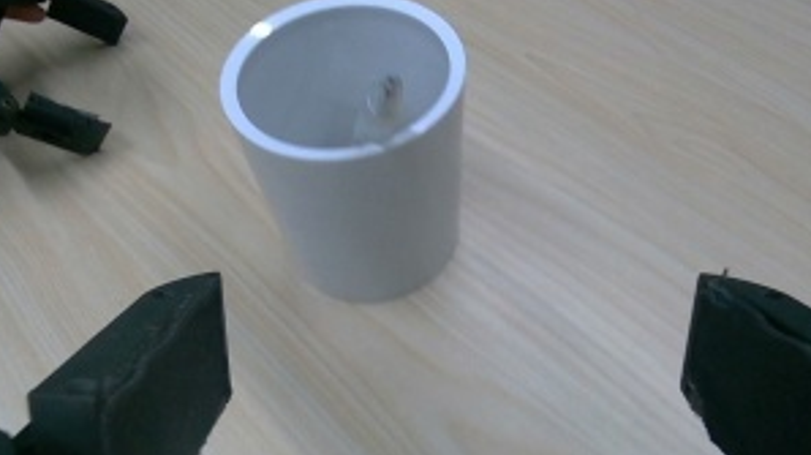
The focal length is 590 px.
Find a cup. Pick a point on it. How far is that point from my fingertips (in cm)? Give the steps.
Where the fingertips would meet: pixel (451, 298), depth ≈ 11.2 cm
Cup: pixel (355, 162), depth ≈ 18.5 cm
Ahead = object depth − fingertip depth = 18.5 − 11.2 = 7.3 cm
Right of the fingertips ≈ -2.4 cm
Down from the fingertips ≈ -3.8 cm
Total distance = √(ahead² + right² + down²) = √(7.3² + (-2.4)² + (-3.8)²) = 8.6 cm
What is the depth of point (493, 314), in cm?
25.6
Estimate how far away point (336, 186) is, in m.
0.19
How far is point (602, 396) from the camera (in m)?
0.23
